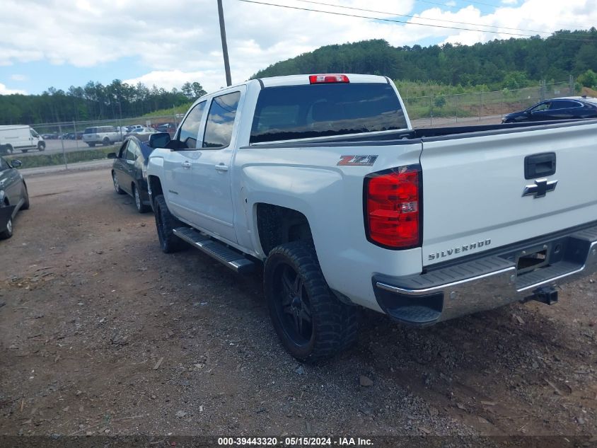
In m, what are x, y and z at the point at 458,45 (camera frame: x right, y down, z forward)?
(24.55, -27.44, 75.23)

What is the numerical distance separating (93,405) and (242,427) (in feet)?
3.66

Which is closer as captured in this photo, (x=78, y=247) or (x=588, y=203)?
(x=588, y=203)

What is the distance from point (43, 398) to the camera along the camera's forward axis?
3.47 metres

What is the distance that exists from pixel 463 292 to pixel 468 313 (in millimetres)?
196

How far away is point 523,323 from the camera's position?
3999 millimetres

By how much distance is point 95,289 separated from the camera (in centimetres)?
567

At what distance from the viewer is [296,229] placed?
397cm

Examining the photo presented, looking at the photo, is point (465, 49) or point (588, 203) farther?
point (465, 49)

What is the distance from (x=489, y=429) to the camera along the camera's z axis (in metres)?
2.79

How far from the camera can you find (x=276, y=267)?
3.68m

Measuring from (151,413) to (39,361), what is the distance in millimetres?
1470

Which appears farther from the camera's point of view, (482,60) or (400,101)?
(482,60)

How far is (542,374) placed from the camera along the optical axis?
328 cm

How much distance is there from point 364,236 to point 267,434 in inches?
51.9

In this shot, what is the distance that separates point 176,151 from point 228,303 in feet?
6.45

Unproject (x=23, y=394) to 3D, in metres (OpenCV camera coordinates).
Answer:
(-1.99, 1.24, 3.54)

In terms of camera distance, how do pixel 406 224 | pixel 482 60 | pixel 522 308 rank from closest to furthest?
1. pixel 406 224
2. pixel 522 308
3. pixel 482 60

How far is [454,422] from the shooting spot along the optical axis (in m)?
2.87

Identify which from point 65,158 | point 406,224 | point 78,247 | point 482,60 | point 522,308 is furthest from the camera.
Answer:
point 482,60

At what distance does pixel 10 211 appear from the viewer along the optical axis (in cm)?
852

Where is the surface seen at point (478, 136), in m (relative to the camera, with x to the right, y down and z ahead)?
(1.01, -0.49, 2.76)

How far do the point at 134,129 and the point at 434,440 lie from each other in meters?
34.5
